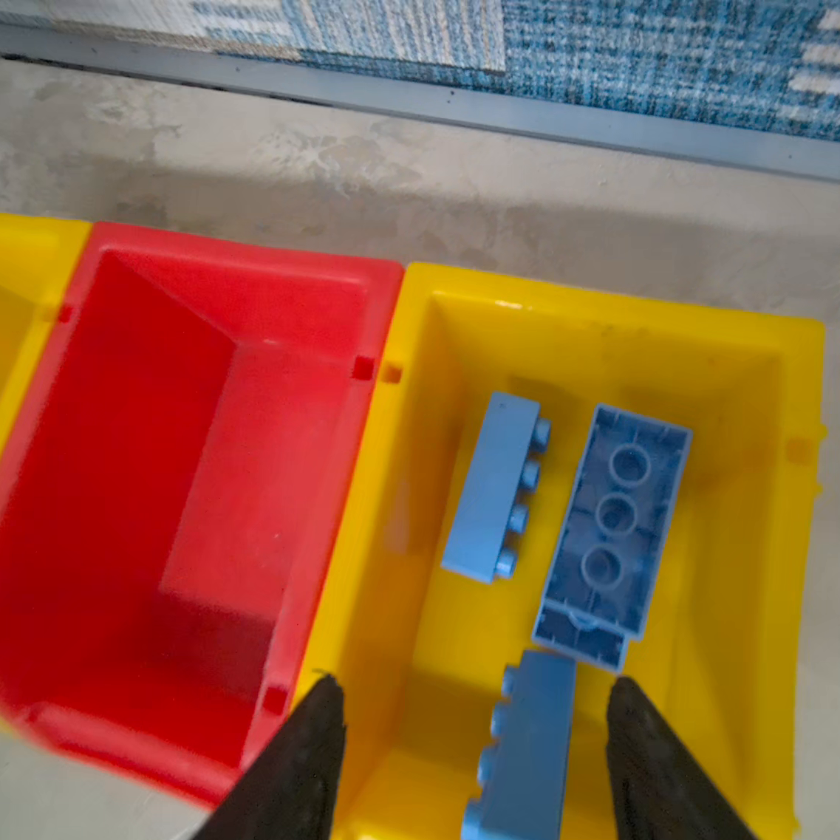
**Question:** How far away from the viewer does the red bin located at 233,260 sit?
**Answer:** 16.8 cm

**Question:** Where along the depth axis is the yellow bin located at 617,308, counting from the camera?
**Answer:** 14.3 cm

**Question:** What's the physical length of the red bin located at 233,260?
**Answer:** 18.8 cm

